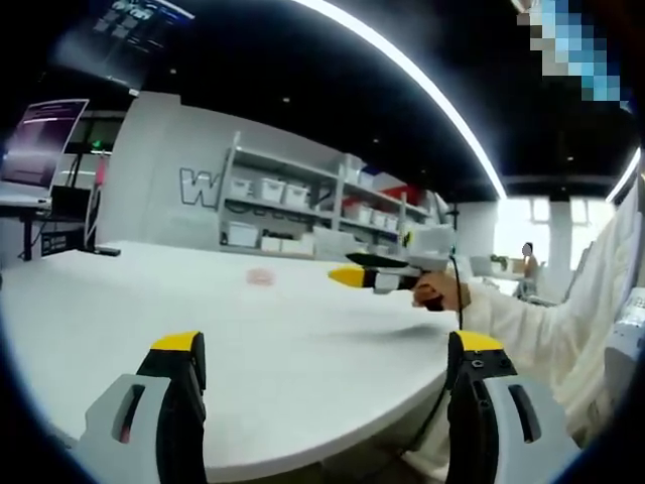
From the viewpoint of this photo, pixel column 398, row 108 is 2.46 m away.
The distance between the lens and pixel column 392, row 261 is 0.32 m.
In the depth comparison of pixel column 376, row 236 and pixel column 421, row 202, the closer one is pixel column 376, row 236.
Seen from the camera, pixel column 327, row 319 lies at a depth of 0.34 m.
Weighing pixel column 501, row 222 against pixel column 390, row 387 for camera distance, the nearer is pixel column 390, row 387.
Taking depth into account, pixel column 392, row 261 and pixel column 421, row 202 are 5.09 m apart.
A string stretched from pixel column 390, row 387 to pixel column 398, row 108 would measure 3.19 m.
